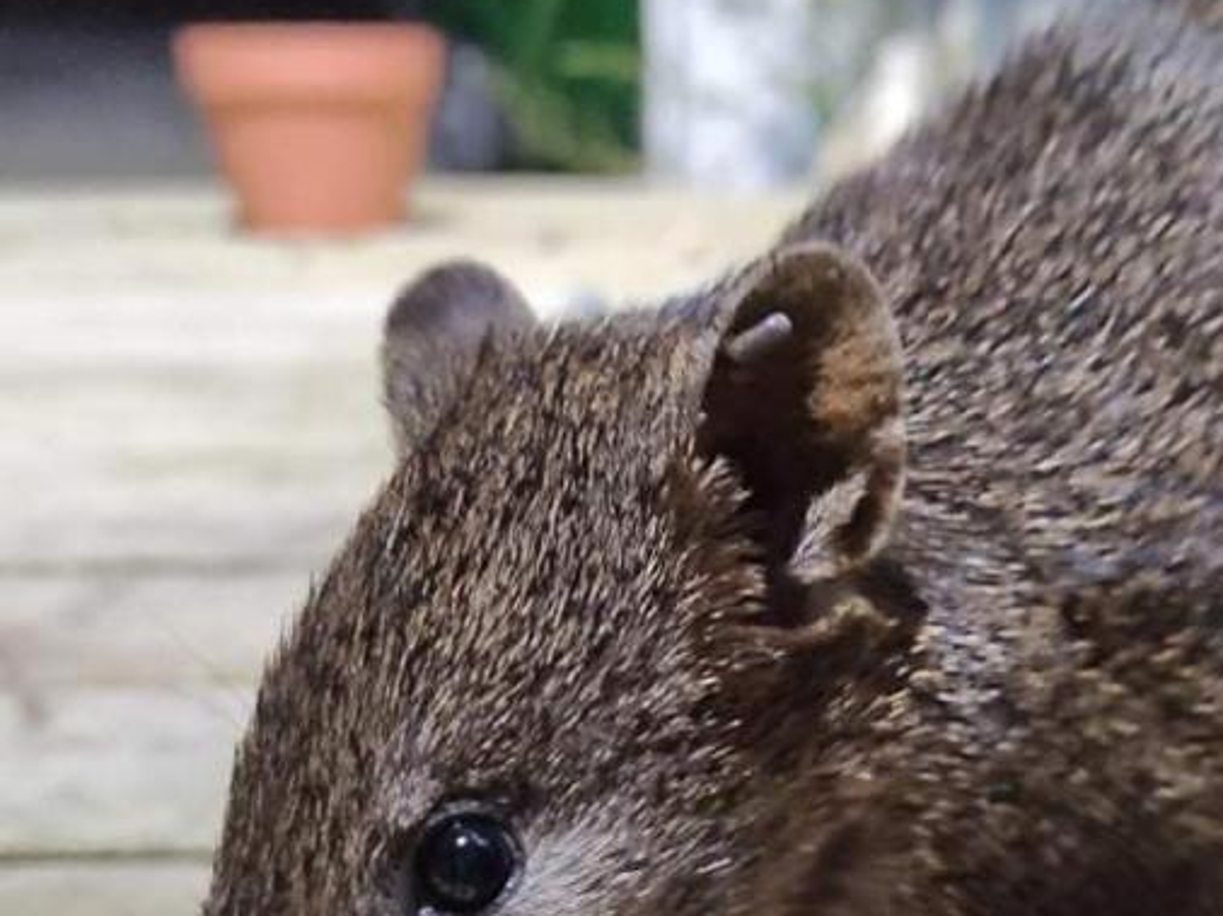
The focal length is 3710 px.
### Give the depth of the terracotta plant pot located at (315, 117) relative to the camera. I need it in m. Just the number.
2.05

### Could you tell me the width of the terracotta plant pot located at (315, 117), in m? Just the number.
0.14

